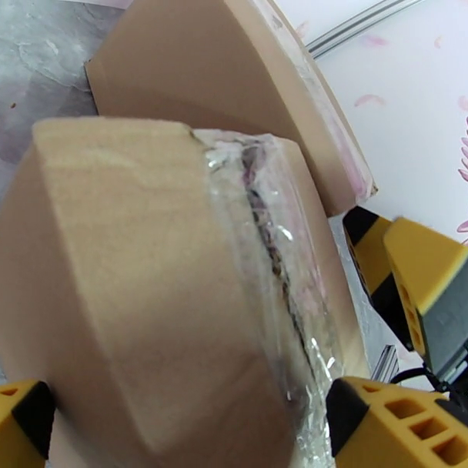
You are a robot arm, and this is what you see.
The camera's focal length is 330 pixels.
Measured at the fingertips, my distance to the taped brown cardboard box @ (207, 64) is 19 cm.
